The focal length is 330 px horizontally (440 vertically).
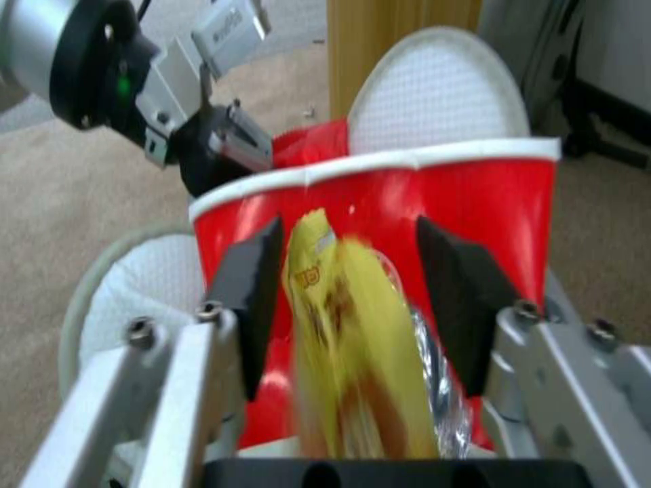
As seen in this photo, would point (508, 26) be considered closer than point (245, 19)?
No

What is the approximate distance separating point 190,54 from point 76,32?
0.172 ft

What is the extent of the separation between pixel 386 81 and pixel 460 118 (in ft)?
0.127

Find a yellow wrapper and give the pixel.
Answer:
[352, 326]

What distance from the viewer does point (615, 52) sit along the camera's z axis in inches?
30.85

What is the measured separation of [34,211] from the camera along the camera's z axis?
2.622 feet

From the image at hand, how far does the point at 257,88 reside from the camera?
3.501 feet

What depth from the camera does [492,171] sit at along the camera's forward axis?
134 mm

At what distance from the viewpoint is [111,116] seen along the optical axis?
0.599ft

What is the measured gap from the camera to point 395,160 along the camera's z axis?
0.462 ft

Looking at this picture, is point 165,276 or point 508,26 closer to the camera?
point 165,276

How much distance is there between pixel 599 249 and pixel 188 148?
0.698m

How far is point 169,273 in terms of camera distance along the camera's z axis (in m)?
0.151

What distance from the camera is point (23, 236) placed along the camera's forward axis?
0.748 metres

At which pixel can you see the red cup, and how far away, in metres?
(475,184), 0.136 metres

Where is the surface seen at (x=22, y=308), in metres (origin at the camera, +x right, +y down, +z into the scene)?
(-0.585, 0.091, 0.631)

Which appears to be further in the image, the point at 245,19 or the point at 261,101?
the point at 261,101

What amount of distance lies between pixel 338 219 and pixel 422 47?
0.254ft

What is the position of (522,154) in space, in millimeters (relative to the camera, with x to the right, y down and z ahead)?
(78, -27, 131)
